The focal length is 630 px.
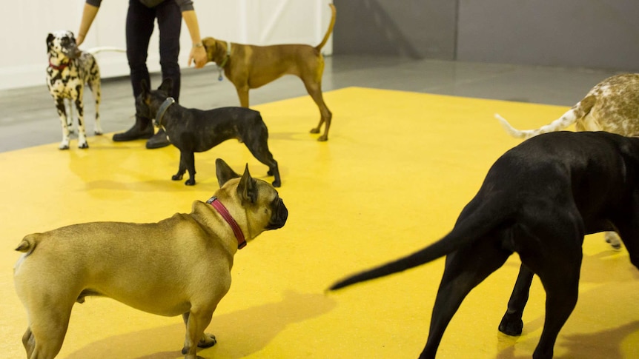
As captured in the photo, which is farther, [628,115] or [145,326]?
[628,115]

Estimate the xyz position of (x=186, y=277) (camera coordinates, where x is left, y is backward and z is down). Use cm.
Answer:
(45, -214, 33)

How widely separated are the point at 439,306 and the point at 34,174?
12.0 ft

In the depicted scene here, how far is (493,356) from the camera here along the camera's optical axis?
7.72 ft

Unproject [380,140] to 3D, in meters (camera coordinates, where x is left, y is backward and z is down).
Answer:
(-0.55, -5.70, -0.35)

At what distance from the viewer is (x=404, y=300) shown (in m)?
2.76

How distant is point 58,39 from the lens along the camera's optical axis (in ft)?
16.7

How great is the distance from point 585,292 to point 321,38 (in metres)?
11.4

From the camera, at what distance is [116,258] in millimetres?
2031

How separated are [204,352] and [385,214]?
68.5 inches

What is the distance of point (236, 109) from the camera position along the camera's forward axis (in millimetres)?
4285

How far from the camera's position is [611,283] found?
2.97 m

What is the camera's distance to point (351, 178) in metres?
4.56

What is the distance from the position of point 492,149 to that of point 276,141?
6.22 feet

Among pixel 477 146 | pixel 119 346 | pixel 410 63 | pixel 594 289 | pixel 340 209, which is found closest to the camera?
pixel 119 346

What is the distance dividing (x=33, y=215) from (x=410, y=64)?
360 inches

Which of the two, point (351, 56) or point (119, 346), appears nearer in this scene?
point (119, 346)

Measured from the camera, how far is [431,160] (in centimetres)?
502

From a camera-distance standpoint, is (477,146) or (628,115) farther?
(477,146)

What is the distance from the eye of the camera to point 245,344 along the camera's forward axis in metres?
2.44

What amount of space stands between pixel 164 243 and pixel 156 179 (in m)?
2.48

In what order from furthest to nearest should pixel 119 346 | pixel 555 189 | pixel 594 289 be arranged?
pixel 594 289, pixel 119 346, pixel 555 189

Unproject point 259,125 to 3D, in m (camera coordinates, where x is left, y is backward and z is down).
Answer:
(0.40, -4.26, -0.37)
